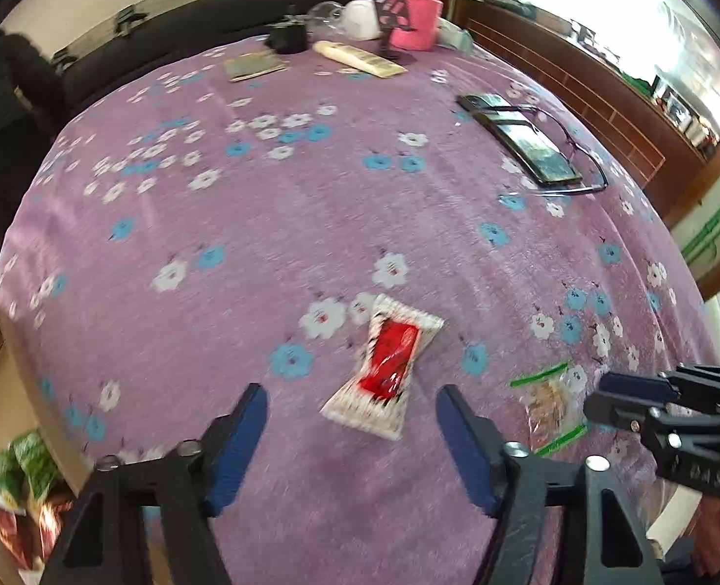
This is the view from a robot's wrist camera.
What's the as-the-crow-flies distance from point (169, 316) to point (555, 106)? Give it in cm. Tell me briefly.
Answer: Going straight from point (169, 316) to point (555, 106) covers 49.9cm.
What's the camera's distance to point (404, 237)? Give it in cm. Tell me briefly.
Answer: From the lens, point (404, 237) is about 19.5cm away.
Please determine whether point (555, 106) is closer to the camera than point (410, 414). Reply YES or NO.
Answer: NO
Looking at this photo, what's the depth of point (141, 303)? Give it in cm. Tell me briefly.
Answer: The z-distance from the camera to point (141, 303) is 16.4cm.
